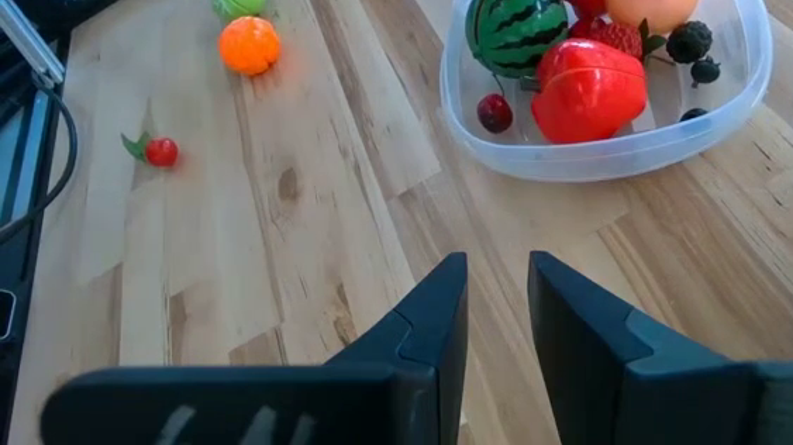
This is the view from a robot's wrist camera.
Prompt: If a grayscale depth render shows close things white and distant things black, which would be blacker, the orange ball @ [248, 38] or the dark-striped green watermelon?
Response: the orange ball

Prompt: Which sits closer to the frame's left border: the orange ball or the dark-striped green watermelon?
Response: the orange ball

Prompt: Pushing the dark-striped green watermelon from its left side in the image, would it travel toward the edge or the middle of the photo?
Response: the edge

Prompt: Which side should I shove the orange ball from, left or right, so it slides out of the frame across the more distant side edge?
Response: left

